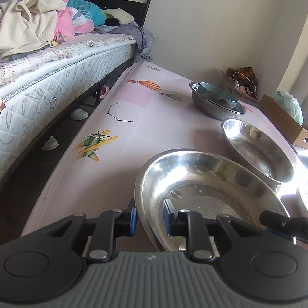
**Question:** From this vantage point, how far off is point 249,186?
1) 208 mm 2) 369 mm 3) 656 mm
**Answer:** 1

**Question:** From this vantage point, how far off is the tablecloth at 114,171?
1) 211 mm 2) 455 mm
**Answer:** 1

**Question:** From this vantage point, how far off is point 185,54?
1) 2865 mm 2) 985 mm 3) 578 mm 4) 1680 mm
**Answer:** 4

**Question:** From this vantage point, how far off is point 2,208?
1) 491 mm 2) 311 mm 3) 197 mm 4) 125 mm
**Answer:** 1

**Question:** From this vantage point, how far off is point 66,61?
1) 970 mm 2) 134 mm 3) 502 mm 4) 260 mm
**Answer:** 3

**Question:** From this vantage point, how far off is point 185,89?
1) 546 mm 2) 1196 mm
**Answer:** 1

